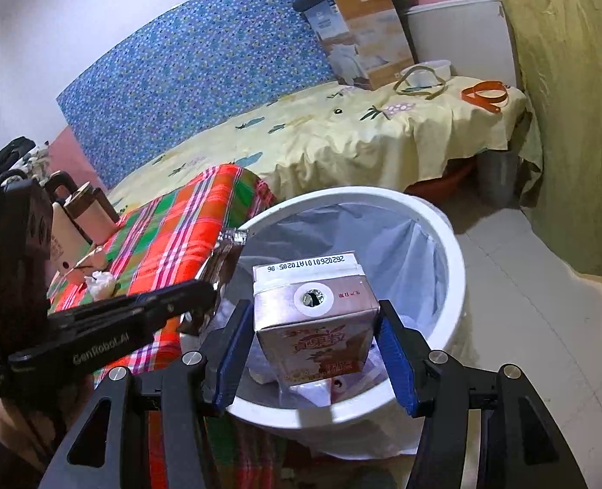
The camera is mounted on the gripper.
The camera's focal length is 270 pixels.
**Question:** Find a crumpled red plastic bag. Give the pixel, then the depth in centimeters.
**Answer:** I can't find the crumpled red plastic bag in this picture.

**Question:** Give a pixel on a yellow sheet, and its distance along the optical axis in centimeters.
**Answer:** (339, 135), 62 centimeters

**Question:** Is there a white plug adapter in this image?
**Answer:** No.

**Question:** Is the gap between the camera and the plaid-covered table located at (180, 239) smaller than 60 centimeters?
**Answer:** Yes.

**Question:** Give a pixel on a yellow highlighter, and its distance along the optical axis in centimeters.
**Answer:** I can't tell, because I don't see any yellow highlighter.

